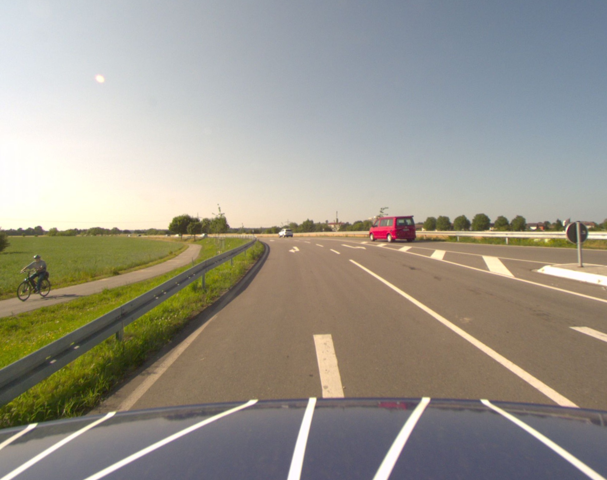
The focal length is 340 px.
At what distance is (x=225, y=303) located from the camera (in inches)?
303

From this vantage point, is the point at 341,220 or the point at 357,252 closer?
the point at 357,252

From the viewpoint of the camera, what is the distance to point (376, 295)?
779cm

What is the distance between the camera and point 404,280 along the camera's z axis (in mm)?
9538

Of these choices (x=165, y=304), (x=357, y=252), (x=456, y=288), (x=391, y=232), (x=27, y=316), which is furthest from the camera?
(x=391, y=232)

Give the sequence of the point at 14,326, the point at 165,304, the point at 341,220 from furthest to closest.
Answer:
the point at 341,220
the point at 14,326
the point at 165,304

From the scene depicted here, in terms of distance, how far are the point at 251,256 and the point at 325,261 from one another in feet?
11.9

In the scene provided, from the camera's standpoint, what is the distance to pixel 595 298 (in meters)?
6.57

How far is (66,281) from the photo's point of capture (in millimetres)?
19200

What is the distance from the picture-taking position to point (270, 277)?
1093 cm

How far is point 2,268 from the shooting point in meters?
27.2

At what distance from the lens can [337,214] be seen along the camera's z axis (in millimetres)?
60389

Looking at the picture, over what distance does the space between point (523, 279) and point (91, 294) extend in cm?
1625

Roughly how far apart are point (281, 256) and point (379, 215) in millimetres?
30938

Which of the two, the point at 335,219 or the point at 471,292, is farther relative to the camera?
the point at 335,219

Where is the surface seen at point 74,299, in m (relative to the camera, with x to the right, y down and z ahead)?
(-9.02, 2.33, 13.65)

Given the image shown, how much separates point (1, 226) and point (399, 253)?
6892 centimetres

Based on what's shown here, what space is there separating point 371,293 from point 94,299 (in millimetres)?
10907

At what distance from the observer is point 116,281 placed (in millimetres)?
19753

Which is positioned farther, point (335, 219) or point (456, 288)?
point (335, 219)

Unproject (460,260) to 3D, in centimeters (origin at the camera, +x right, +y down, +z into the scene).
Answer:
(637, 82, 1330)

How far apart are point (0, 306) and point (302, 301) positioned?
12156mm

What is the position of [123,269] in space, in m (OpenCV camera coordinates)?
(-14.18, 2.35, 27.20)
